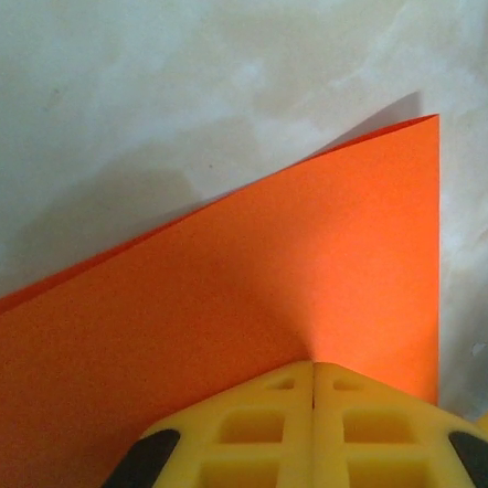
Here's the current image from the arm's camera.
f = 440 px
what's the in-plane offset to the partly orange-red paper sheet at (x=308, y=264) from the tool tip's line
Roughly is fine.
left: 0 cm; up: 3 cm
